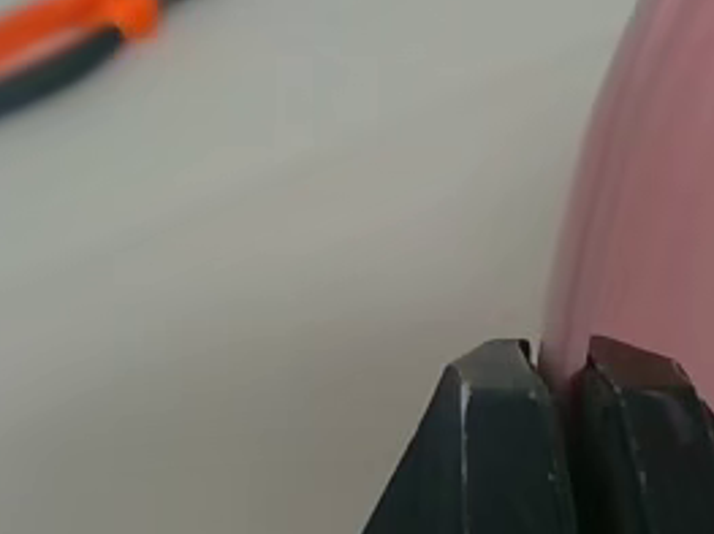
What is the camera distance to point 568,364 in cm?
8.9

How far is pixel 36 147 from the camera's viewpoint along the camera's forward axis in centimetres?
43.6

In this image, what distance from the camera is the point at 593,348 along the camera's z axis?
0.294ft

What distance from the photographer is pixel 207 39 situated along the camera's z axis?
1.551ft

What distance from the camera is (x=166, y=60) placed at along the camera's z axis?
0.465m

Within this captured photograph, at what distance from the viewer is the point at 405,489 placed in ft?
0.243
